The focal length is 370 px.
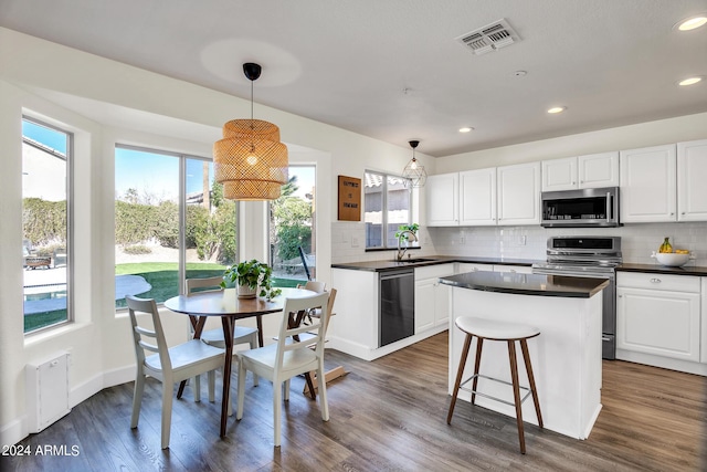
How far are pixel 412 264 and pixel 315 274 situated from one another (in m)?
1.12

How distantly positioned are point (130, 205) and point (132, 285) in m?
0.75

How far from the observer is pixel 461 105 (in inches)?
139

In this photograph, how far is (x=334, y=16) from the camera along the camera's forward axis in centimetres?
211

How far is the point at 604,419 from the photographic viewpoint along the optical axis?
2539 mm

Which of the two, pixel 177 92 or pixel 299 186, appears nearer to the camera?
pixel 177 92

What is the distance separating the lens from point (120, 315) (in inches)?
127

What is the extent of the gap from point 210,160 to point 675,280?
4694 mm

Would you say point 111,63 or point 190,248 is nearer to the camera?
point 111,63

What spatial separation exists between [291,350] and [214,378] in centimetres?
87

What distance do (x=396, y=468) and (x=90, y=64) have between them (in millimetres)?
3240

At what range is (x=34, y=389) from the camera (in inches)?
93.1

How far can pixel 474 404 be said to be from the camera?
275 cm

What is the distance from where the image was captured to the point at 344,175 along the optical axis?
435 cm

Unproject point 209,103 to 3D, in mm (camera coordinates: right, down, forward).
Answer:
(-1231, -1132, 3143)

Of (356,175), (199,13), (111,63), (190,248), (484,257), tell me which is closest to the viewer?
(199,13)

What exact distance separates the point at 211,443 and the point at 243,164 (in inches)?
71.2

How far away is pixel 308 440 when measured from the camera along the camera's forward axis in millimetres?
2309

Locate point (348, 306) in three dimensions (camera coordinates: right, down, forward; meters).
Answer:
(-0.06, 0.78, 4.07)

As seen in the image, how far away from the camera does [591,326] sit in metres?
2.44

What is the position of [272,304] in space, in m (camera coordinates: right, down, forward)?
(-0.58, 0.49, 2.65)

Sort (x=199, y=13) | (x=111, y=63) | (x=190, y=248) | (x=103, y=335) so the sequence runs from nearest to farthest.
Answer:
(x=199, y=13), (x=111, y=63), (x=103, y=335), (x=190, y=248)

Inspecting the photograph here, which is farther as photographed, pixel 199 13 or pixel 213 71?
pixel 213 71
